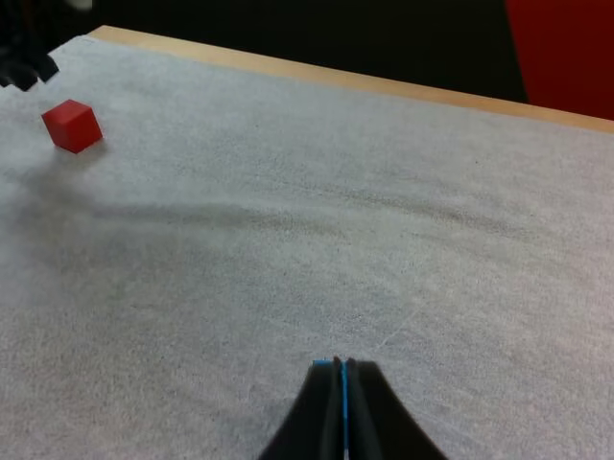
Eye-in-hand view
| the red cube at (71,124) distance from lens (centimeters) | 62 |
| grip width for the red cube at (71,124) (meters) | 0.05 |
